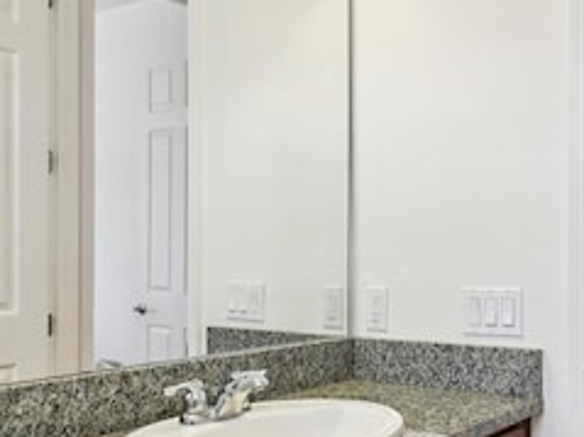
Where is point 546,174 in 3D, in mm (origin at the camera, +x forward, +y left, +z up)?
(1466, -583, 105)

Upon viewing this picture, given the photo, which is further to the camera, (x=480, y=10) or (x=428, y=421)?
(x=480, y=10)

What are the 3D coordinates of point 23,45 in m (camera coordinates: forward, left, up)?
(1.42, 0.46, 0.31)

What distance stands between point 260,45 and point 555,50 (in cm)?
76

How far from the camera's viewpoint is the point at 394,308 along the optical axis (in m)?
1.77

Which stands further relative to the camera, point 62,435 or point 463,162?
point 463,162

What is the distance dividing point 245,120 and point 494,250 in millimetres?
708

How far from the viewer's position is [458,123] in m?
1.64

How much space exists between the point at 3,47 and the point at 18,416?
65 centimetres

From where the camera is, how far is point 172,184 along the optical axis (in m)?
1.65

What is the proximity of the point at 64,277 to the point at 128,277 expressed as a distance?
13 cm

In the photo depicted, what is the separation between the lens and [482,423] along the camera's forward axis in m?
1.30

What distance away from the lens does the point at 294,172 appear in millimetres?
1852

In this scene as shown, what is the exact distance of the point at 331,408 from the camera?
148 cm

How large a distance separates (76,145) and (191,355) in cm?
51

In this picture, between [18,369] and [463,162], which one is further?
[463,162]

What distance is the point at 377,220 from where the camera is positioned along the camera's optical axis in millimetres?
1827

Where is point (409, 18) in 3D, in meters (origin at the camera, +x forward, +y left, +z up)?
(1.77, -0.32, 0.53)

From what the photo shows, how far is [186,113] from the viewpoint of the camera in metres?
1.69

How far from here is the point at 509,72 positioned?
60.8 inches

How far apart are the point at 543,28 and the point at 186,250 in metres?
0.97
